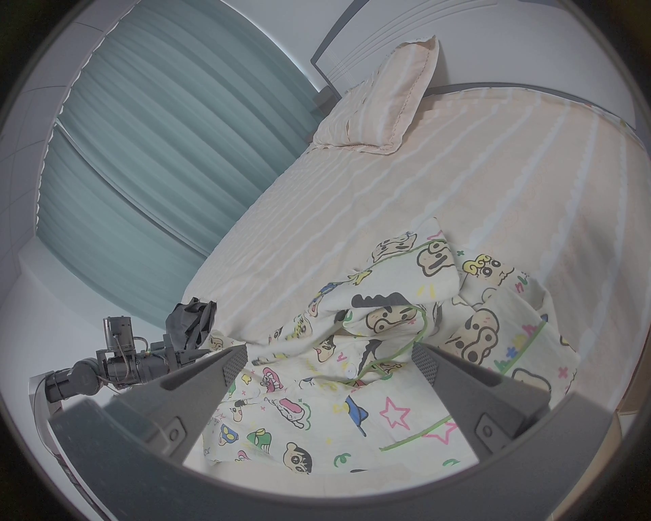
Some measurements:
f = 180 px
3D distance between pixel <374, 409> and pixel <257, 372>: 20.8 cm
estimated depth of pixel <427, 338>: 14.2 cm
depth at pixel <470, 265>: 14.6 cm
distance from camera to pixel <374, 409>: 11.0 cm
